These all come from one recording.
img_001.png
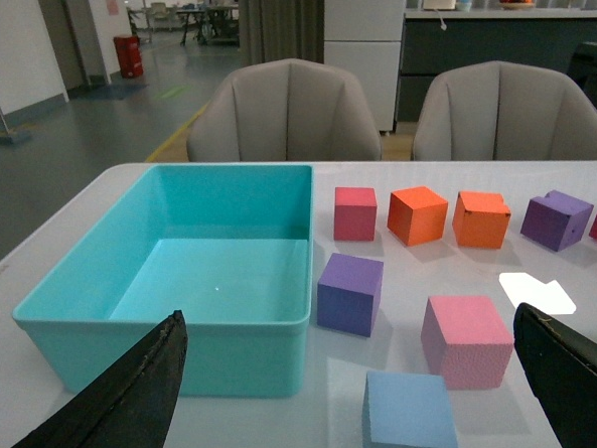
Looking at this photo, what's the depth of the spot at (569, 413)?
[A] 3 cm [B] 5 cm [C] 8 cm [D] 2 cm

C

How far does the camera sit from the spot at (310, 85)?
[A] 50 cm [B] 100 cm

B

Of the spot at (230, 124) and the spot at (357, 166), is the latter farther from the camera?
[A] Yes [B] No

B

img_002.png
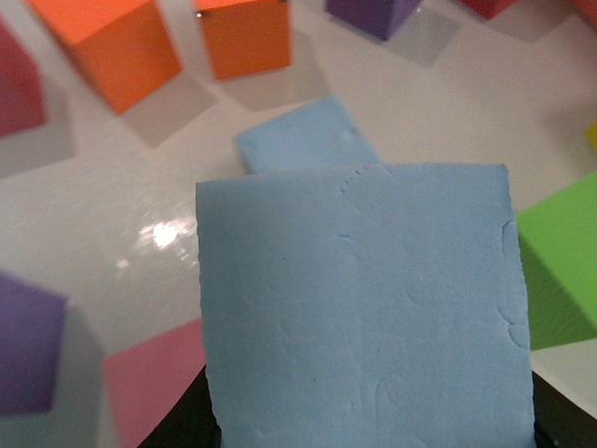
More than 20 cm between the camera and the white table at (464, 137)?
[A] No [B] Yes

B

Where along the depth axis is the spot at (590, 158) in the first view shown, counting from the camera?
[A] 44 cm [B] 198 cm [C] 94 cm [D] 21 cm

C

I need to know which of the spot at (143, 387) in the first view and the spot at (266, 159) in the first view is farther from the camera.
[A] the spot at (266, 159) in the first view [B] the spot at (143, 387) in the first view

A

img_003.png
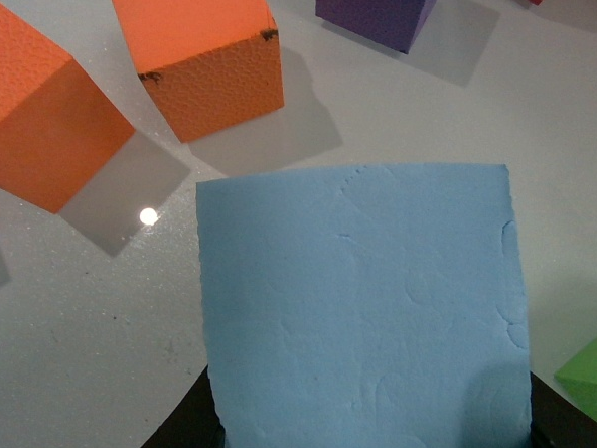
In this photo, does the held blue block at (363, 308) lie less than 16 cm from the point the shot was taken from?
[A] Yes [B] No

A

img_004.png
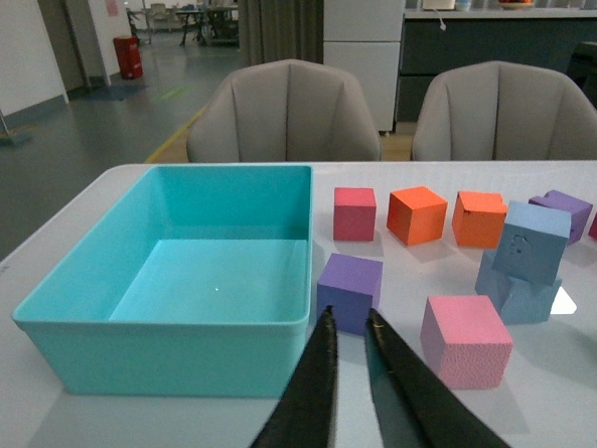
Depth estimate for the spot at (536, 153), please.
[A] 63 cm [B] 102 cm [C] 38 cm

B

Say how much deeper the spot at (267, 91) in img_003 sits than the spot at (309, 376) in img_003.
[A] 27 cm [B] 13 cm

B

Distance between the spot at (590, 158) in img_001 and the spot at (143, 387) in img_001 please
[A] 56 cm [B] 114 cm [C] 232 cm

B

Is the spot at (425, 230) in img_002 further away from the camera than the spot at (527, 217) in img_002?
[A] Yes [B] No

B

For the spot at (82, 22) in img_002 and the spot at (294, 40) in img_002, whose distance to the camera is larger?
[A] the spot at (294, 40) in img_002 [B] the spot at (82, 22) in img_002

A

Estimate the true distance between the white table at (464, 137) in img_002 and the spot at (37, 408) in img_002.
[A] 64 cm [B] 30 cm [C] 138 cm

B

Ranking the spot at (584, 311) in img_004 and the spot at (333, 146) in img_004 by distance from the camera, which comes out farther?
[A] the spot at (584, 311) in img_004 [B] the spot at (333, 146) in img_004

B

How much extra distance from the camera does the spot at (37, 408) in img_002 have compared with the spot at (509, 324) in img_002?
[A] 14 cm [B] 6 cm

A

